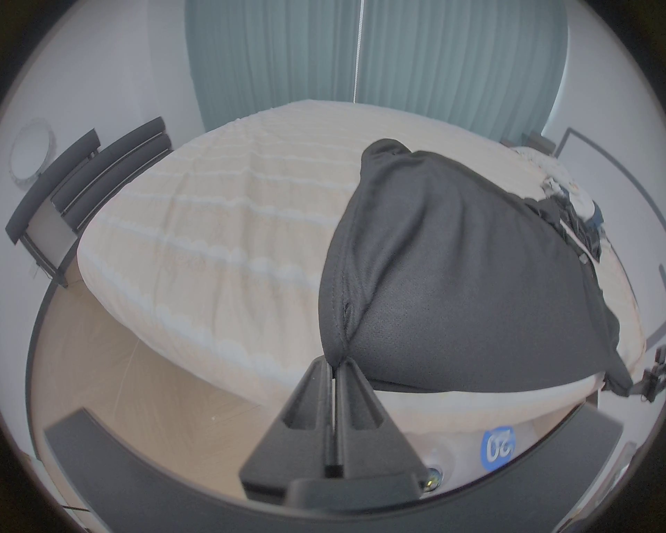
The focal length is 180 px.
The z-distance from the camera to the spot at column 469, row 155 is 16 inches.
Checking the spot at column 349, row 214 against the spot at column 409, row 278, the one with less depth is the spot at column 409, row 278.
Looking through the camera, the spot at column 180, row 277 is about 5 inches away.
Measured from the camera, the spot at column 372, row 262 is 6 inches away.
